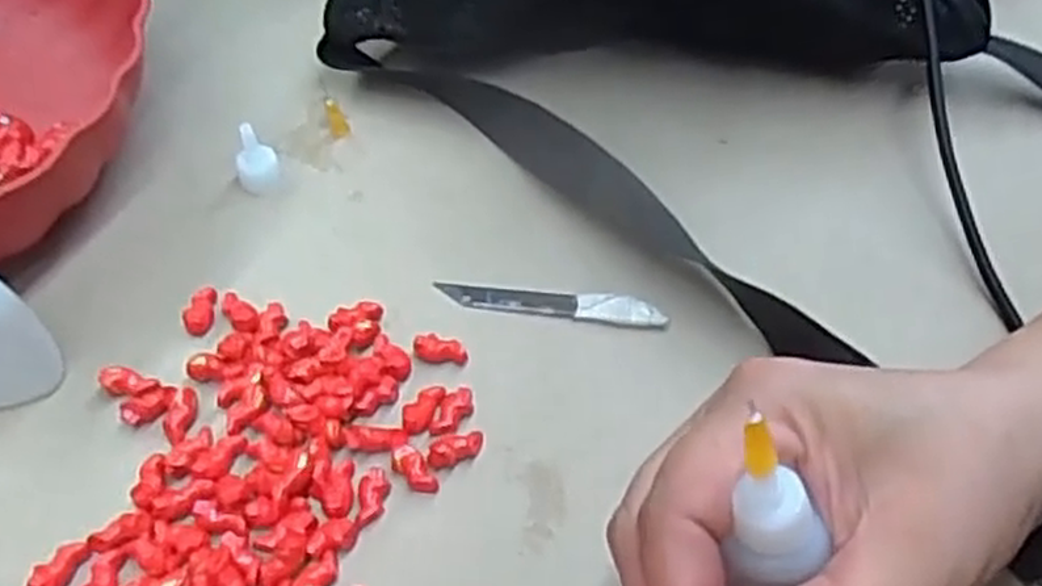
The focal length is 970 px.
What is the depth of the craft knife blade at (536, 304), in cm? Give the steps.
Edge pixels: (435, 288), (666, 316)
Real size ≈ 8.2 cm
Apparent size = √((666 − 435)² + (316 − 288)²) = 233 px
Depth = focal length × real size / apparent size = 970 × 8.2 / 233 = 34.1 cm
